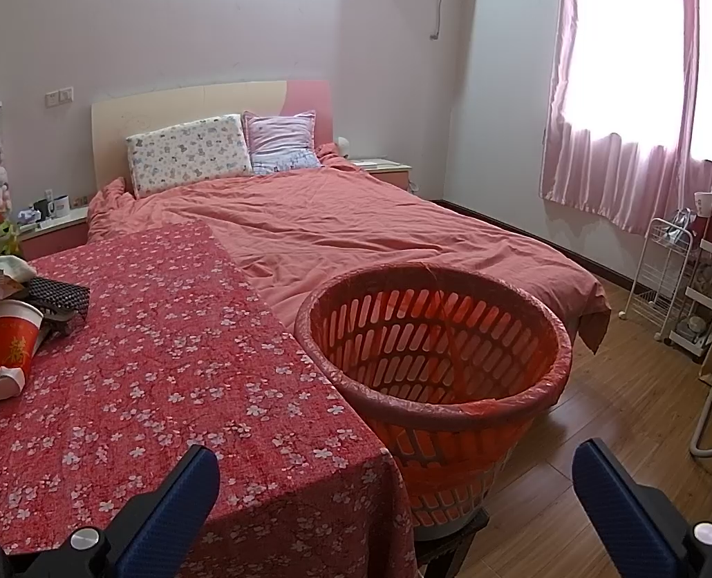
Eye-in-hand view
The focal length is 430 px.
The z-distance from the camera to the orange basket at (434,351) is 55 cm.
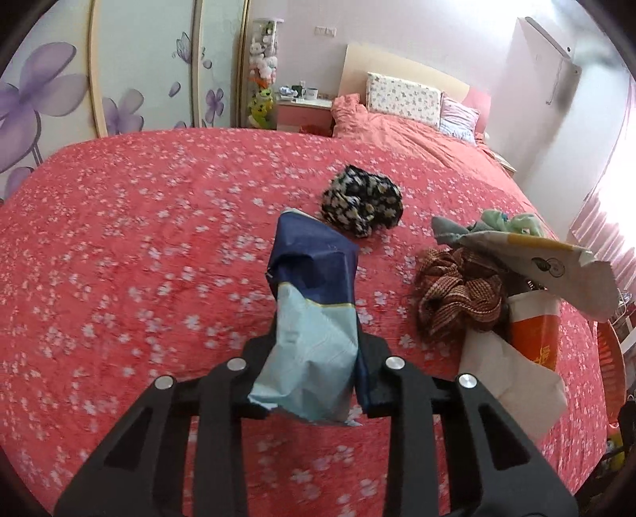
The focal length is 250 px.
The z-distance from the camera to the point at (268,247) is 20 cm.
